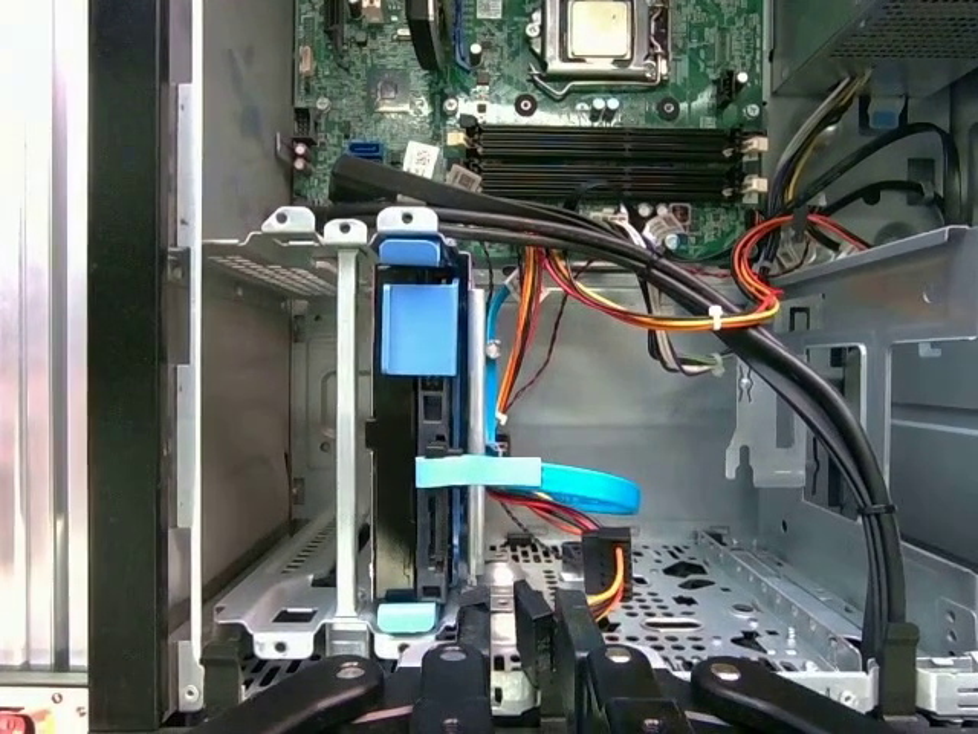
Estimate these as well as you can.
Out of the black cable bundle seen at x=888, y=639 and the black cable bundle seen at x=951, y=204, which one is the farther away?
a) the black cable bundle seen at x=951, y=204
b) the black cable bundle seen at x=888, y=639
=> a
